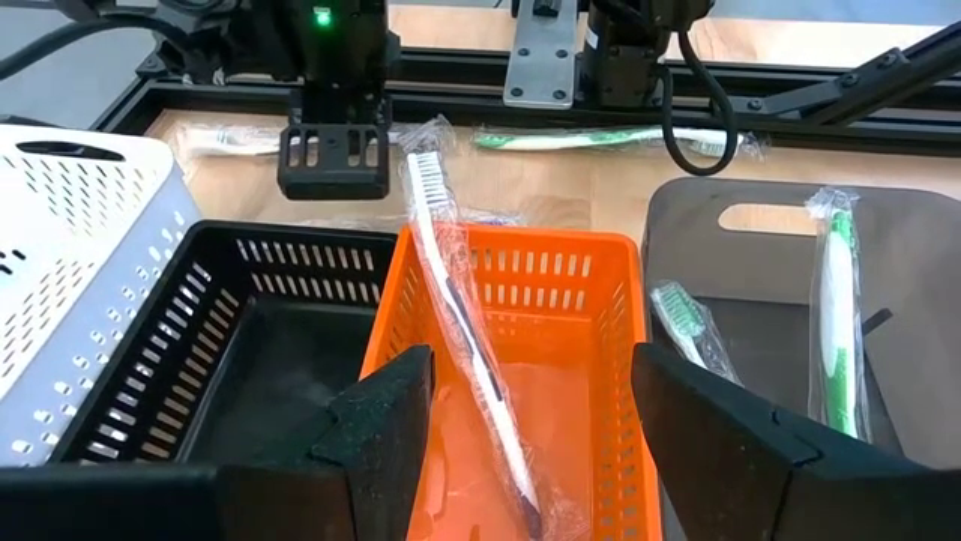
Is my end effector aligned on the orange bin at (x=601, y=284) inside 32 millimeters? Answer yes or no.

No.

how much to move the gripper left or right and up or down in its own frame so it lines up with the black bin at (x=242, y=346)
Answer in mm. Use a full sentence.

It's 142 millimeters left and 71 millimeters down in the gripper's frame.

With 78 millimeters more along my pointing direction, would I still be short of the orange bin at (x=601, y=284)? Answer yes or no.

Yes.

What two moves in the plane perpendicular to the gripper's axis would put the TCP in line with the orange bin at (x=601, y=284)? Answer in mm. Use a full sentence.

It's 48 millimeters right and 32 millimeters down in the gripper's frame.

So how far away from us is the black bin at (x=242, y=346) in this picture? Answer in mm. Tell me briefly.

I'd estimate 263 millimeters.

